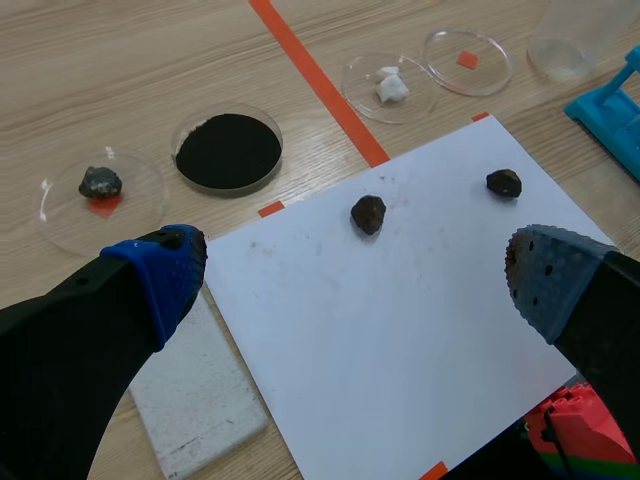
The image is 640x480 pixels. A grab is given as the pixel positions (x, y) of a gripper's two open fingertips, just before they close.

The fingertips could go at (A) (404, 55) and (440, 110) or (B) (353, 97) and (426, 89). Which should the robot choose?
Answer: B

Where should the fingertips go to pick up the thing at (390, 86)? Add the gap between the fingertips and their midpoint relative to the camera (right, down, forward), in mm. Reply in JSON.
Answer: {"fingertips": [[363, 89], [410, 85]], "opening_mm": 47, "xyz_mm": [59, -148, 363]}

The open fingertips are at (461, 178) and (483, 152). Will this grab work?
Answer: No

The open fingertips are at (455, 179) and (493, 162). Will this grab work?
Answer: No

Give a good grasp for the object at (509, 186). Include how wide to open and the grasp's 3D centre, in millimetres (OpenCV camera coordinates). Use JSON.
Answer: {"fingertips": [[488, 166], [516, 209]], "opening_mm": 45, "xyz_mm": [147, -49, 321]}

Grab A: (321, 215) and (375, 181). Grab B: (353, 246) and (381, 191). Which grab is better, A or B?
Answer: B

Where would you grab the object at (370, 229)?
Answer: [[337, 206], [396, 227]]

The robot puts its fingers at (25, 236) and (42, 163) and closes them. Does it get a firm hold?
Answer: No

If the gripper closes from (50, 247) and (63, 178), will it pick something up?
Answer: No

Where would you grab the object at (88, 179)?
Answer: [[57, 181], [151, 196]]

